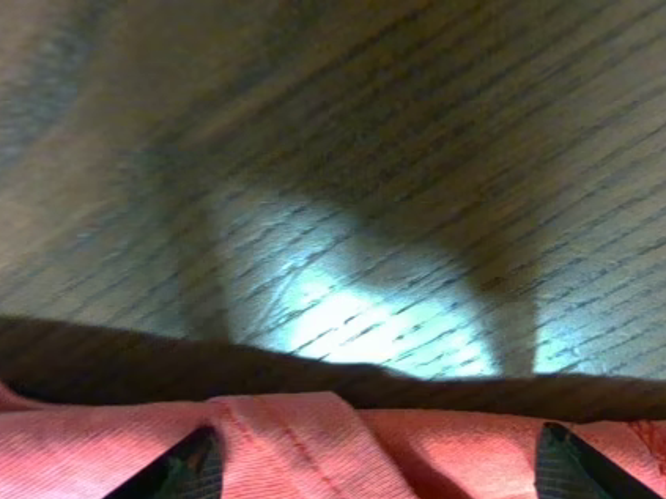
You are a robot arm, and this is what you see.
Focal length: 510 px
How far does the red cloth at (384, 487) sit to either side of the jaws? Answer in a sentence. It's 2 millimetres right.
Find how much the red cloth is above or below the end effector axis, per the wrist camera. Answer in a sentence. The red cloth is 3 millimetres down.
